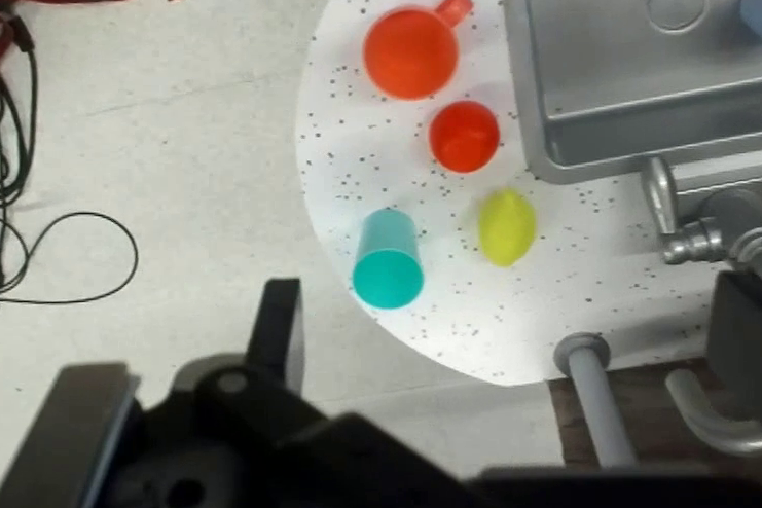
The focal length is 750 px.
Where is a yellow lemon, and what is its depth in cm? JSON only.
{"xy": [508, 228], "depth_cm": 51.7}
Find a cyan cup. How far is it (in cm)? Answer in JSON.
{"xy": [388, 258], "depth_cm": 48.8}
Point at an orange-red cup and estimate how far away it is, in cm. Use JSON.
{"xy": [411, 53], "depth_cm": 45.5}
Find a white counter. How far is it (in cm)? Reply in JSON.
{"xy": [587, 279], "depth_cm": 56.0}
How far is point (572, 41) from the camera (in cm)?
54.2
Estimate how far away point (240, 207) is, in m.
1.168
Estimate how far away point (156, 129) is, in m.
1.114
